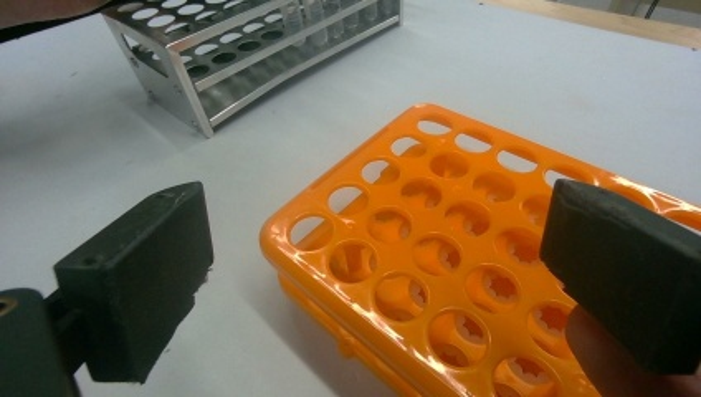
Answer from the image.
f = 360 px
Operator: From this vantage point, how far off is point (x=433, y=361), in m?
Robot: ~0.109 meters
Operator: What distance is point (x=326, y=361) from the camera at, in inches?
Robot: ~6.2 inches
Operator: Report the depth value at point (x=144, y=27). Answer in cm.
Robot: ~24.1 centimeters
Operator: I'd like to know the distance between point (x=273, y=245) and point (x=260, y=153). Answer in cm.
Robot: ~12.8 centimeters
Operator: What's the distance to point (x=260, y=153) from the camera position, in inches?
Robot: ~10.1 inches
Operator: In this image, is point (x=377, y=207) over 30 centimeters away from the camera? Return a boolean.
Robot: false
